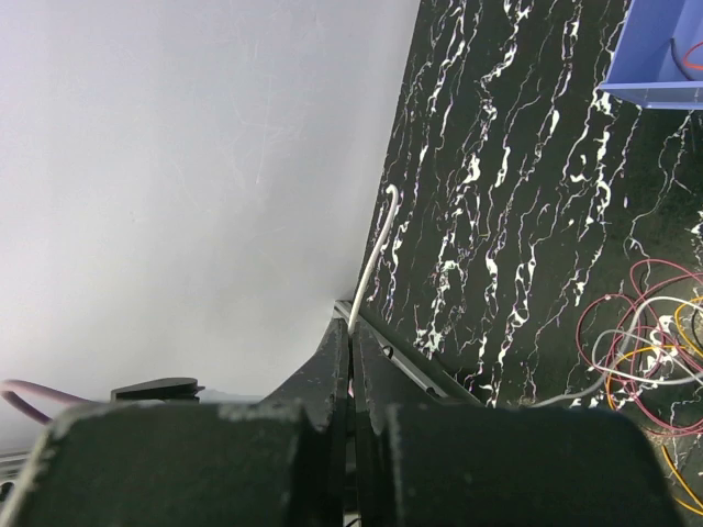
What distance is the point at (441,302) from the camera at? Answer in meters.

0.648m.

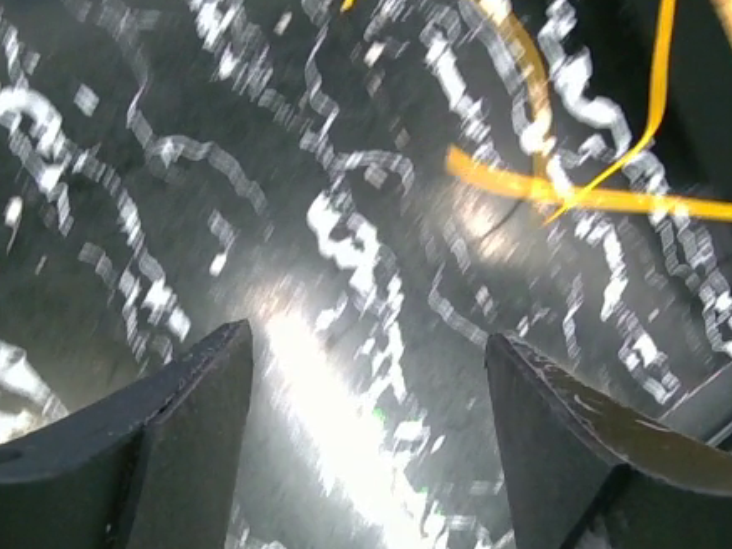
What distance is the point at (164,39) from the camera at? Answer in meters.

0.310m.

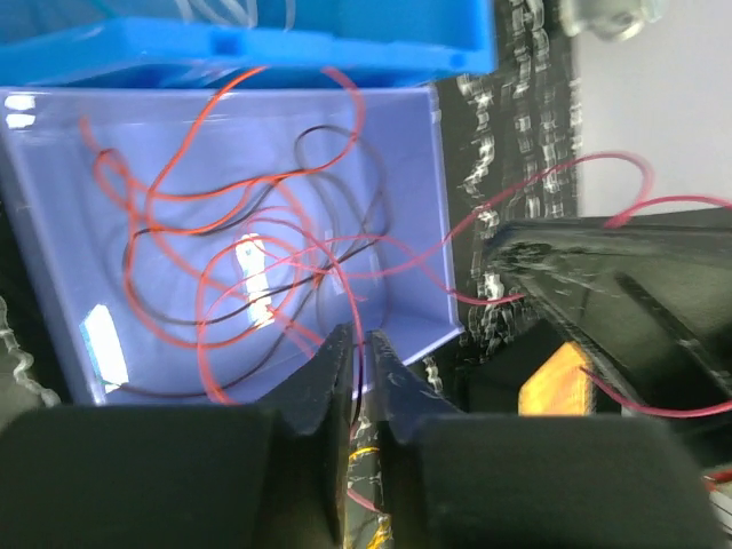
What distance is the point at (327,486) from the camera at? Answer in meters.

0.083m.

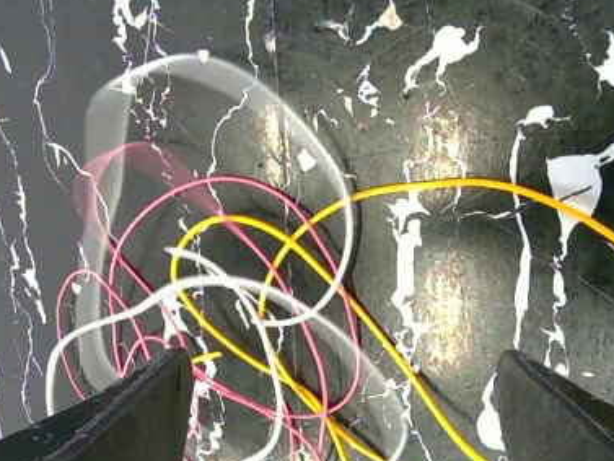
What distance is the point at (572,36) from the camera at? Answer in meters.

0.150m.

